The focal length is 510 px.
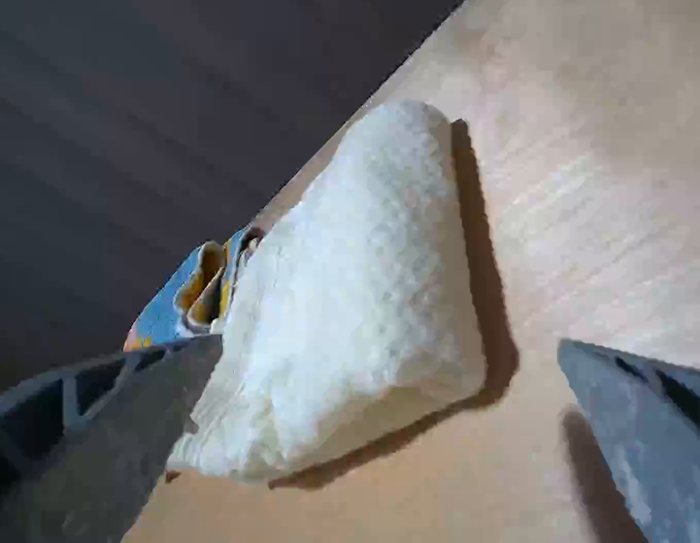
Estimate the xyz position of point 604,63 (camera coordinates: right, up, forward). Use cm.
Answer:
(12.0, 9.7, 21.5)

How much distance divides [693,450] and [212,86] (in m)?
1.101

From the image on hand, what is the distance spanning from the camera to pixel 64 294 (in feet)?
5.230

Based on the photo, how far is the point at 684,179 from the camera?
160 millimetres

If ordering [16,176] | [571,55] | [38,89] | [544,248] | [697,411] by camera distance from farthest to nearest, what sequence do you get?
[16,176] > [38,89] > [571,55] > [544,248] > [697,411]

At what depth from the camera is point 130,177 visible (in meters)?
1.225

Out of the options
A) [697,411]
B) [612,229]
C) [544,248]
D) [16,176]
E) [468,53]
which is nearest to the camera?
[697,411]

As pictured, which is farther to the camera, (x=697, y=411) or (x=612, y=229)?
(x=612, y=229)

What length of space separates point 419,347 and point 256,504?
17.7cm

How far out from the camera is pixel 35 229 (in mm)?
1378

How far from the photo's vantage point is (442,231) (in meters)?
0.225

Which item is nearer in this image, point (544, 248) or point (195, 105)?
point (544, 248)

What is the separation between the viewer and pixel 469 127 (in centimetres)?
28.7

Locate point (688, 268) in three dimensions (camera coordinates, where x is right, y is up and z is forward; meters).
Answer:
(0.107, -0.001, 0.147)

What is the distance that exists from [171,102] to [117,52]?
5.89 inches

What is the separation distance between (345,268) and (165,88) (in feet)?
3.227

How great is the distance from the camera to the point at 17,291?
5.245 feet

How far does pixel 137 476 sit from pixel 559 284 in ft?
0.518

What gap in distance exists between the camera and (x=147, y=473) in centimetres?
8.9

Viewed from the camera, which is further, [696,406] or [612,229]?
[612,229]

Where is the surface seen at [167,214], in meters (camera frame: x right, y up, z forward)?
(-0.478, 0.141, 1.311)

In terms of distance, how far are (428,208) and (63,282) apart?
5.292 ft

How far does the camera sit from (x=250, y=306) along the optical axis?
316mm
